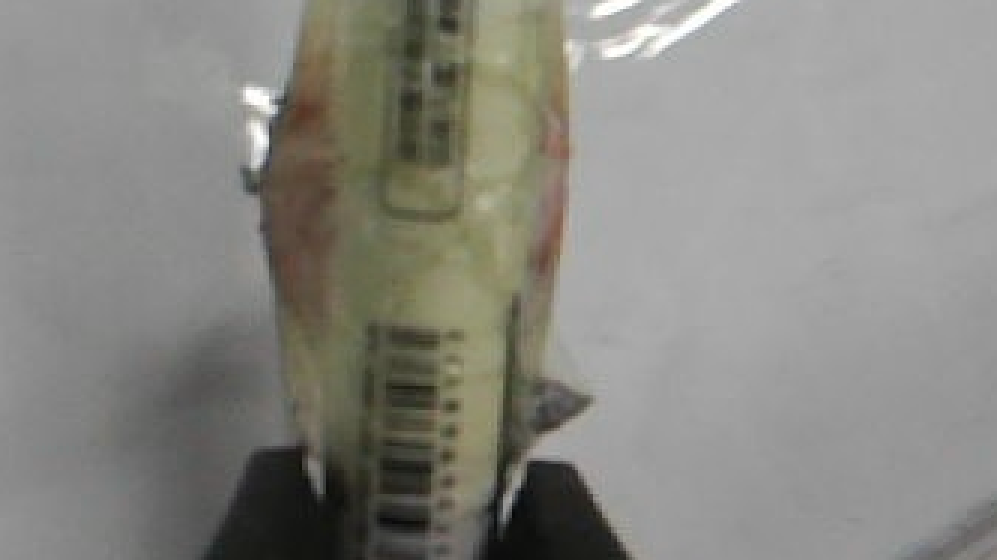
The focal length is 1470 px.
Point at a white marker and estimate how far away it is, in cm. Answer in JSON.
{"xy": [411, 178], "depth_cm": 8.8}
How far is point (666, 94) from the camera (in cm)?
18.5
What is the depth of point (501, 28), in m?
0.086
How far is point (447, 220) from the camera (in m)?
0.088
